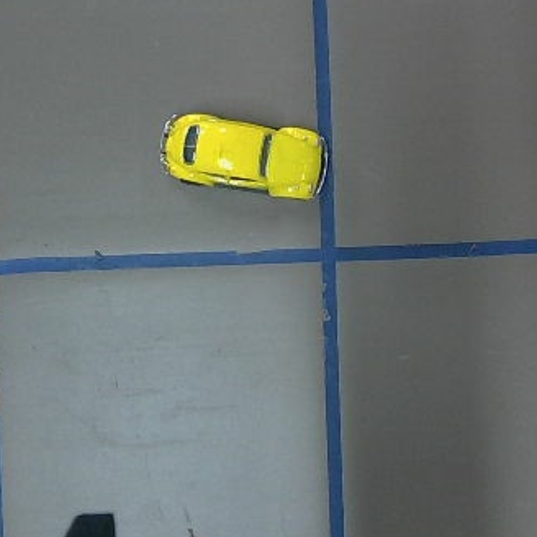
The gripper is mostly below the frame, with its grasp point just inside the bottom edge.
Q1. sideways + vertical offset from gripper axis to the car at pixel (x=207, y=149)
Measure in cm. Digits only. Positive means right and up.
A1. (-6.3, 9.3)

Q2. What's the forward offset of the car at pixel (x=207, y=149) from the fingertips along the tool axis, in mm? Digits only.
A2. 350

